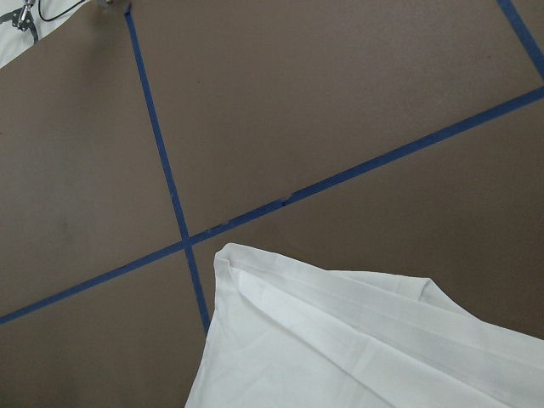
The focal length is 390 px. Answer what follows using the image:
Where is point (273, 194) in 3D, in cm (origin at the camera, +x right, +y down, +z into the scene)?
(0.0, -0.9, 42.2)

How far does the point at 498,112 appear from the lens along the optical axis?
355 mm

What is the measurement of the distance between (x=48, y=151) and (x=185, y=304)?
0.321 m

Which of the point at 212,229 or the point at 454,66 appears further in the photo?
the point at 212,229

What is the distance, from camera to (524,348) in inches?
12.44

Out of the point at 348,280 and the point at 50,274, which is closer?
the point at 348,280

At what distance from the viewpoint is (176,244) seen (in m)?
0.456

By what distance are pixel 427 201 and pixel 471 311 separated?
10.2 cm

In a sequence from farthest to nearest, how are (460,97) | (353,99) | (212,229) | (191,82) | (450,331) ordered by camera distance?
(191,82) → (212,229) → (353,99) → (460,97) → (450,331)

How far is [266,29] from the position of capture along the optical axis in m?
0.464

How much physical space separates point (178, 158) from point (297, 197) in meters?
0.162

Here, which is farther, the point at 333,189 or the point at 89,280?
the point at 89,280

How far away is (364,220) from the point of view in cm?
38.2

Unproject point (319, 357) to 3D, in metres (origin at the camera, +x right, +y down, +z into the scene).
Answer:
(0.044, 0.146, 0.372)

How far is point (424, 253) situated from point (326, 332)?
11.7cm

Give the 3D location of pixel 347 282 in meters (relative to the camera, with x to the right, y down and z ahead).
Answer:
(0.071, 0.076, 0.375)

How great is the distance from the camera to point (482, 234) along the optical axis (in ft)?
1.125

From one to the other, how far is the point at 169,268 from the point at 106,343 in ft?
0.402

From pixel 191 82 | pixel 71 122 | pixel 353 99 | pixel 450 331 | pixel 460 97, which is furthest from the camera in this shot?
pixel 71 122

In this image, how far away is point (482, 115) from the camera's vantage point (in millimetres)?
359

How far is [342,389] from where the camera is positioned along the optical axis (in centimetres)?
35.9

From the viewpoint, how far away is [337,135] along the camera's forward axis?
0.407 m

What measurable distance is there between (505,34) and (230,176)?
0.304 m
